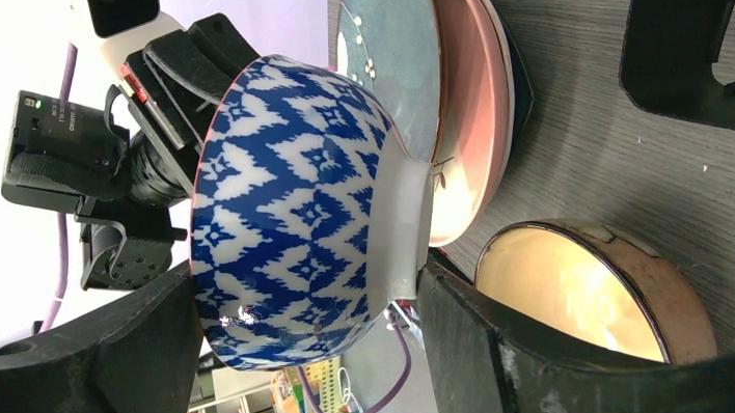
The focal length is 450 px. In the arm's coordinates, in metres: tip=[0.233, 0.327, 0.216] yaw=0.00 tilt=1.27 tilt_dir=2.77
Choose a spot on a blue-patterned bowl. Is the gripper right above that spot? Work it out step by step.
Blue-patterned bowl: pixel (291, 256)
Spot straight below the gripper: (729, 184)
Error right in the image ≈ 0.020 m (measured parallel to the ground, though from here the point appears left of the landing spot)
Error up in the image ≈ 0.019 m (measured parallel to the ground, though from here the point appears below the landing spot)
Image right, in the arm's axes = (cos(yaw), sin(yaw)) = (cos(0.00), sin(0.00)) = (1.000, 0.000)
Image up, in the arm's axes = (-sin(yaw), cos(yaw)) = (0.000, 1.000)
Move = error right × image right + error up × image up = 0.020 × (1.000, 0.000) + 0.019 × (0.000, 1.000) = (0.020, 0.019) m
Target = tip + move = (0.233, 0.327) + (0.020, 0.019) = (0.253, 0.346) m
Length of the move = √(0.020² + 0.019²) = 0.028 m
Lined up (within 0.02 m)? 0.028 ≥ 0.02, so no
